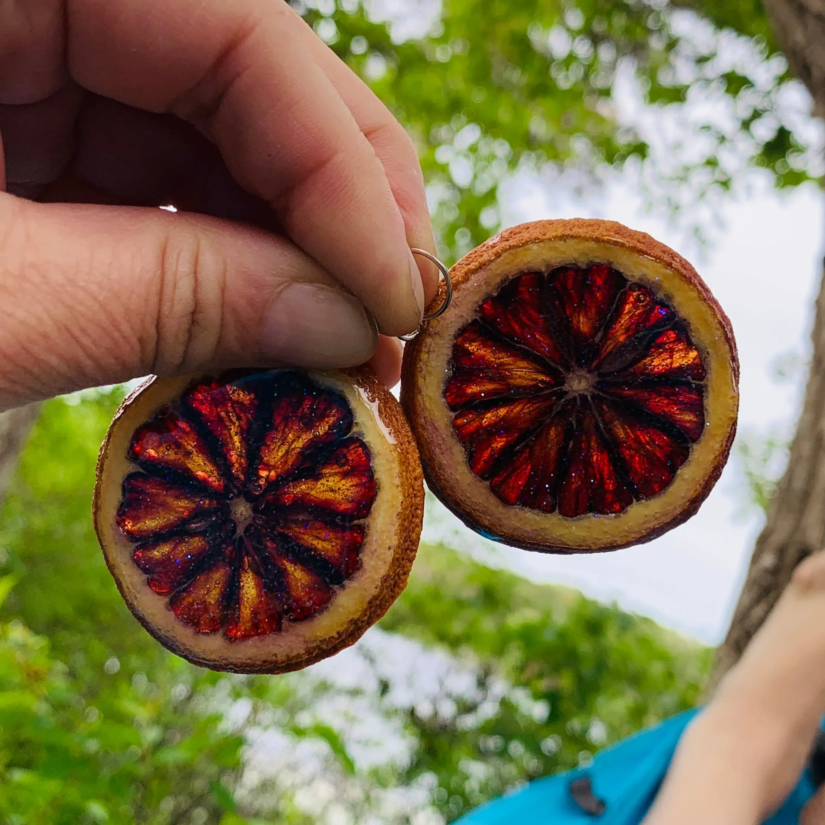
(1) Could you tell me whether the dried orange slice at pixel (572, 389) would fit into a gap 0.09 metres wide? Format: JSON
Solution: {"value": true}
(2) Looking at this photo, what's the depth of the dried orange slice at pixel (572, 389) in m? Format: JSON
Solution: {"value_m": 0.146}
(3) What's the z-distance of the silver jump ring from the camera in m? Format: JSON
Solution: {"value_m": 0.148}
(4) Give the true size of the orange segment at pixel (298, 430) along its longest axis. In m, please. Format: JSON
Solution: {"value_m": 0.016}
